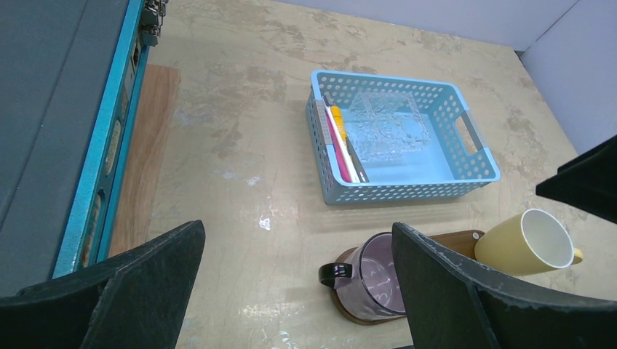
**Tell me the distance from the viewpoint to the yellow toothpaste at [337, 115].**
54.0 cm

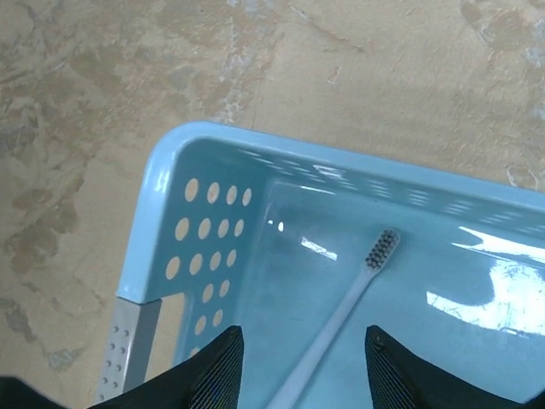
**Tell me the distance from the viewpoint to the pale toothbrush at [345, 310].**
20.9 cm

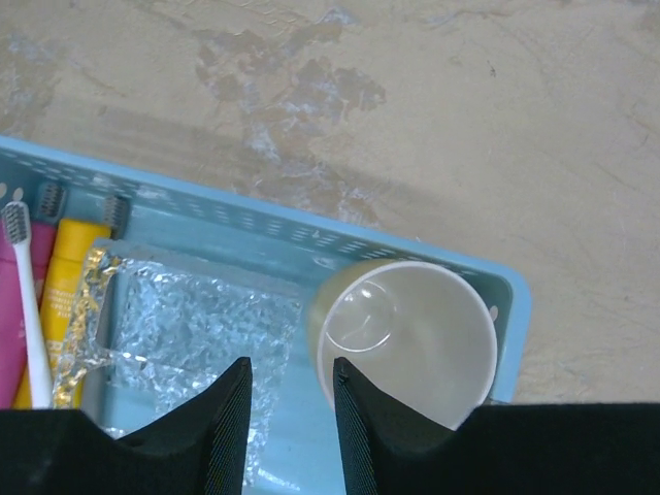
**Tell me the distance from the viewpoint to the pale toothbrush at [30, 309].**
22.9 cm

